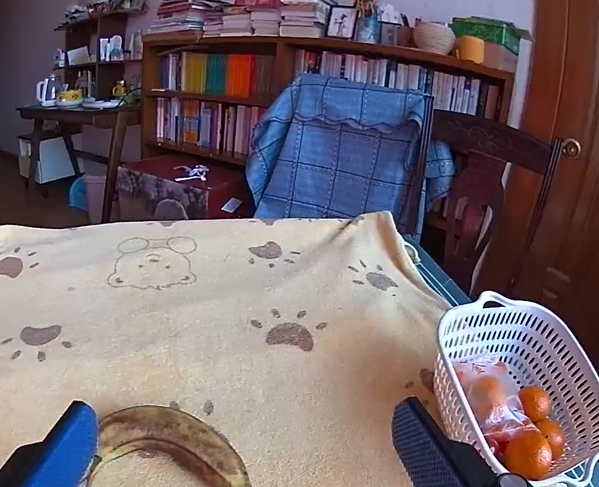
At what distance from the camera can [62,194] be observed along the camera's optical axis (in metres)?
2.585

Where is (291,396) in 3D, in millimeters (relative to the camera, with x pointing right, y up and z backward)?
(-5, -124, -307)

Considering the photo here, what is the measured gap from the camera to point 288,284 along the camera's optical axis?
1.462 ft

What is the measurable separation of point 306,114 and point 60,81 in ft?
6.099

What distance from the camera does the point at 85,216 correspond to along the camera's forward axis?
7.505ft

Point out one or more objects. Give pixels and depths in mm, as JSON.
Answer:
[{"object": "brown-spotted banana", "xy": [178, 448], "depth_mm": 225}, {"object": "yellow paw-print towel", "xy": [152, 332], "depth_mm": 335}, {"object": "white slotted basket", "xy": [563, 358], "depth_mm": 304}]

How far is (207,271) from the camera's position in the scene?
1.470 ft

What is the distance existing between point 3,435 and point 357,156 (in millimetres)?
1116

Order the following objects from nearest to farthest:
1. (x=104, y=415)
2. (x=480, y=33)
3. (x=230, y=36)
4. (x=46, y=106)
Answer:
(x=104, y=415), (x=480, y=33), (x=230, y=36), (x=46, y=106)

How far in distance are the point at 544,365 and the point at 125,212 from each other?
1.655 metres

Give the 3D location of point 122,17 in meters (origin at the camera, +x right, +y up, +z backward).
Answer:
(-1.018, 1.440, -1.985)

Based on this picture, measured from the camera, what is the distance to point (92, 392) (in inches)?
10.34

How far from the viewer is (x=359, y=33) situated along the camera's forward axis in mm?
1231

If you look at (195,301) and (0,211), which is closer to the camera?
(195,301)

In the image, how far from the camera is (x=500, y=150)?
957mm

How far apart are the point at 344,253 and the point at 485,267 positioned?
1.109m

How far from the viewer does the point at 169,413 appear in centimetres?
24.0

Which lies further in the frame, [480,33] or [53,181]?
[53,181]
